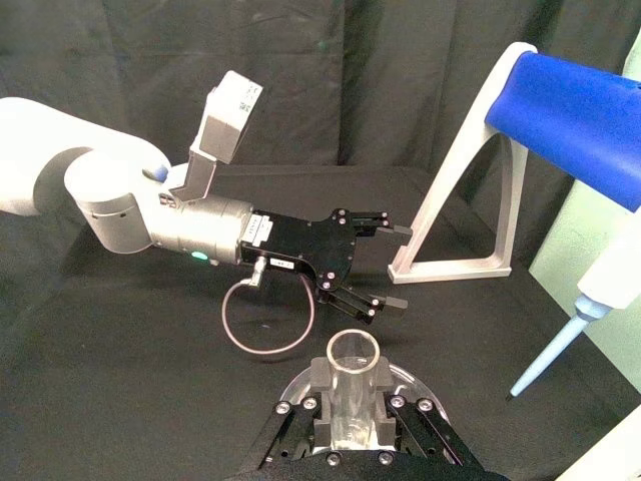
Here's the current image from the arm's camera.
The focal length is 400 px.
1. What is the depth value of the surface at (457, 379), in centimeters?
39.2 centimeters
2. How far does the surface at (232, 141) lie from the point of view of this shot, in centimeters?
23.9 centimeters
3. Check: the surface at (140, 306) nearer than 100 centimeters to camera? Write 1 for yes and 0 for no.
1
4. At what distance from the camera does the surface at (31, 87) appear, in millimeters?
671 millimeters
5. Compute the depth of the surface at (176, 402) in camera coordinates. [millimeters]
342 millimeters
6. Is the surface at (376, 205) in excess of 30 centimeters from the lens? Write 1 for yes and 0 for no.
1
